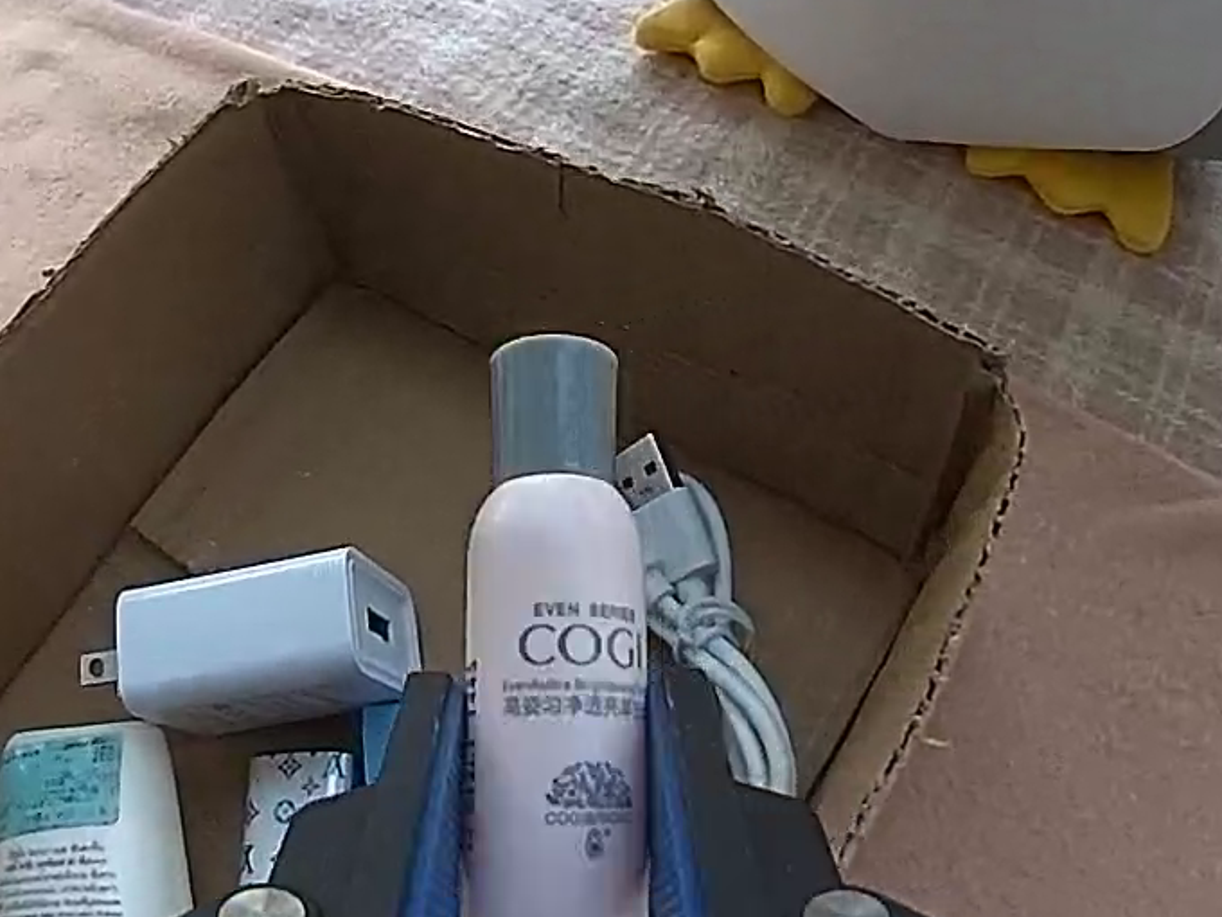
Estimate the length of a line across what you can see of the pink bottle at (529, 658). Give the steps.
Physical size ≈ 1.9 cm
Endpoints: (468, 658), (644, 658)
Apparent size = 644 − 468 = 176 px
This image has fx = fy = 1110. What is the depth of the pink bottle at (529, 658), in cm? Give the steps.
Depth = focal length × physical size / apparent size = 1110 × 1.9 / 176 = 12.0 cm
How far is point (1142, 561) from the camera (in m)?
0.204
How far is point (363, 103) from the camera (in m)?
0.209
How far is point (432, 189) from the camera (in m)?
0.217
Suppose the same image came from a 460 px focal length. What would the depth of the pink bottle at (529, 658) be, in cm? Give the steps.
Depth = focal length × physical size / apparent size = 460 × 1.9 / 176 = 5.0 cm
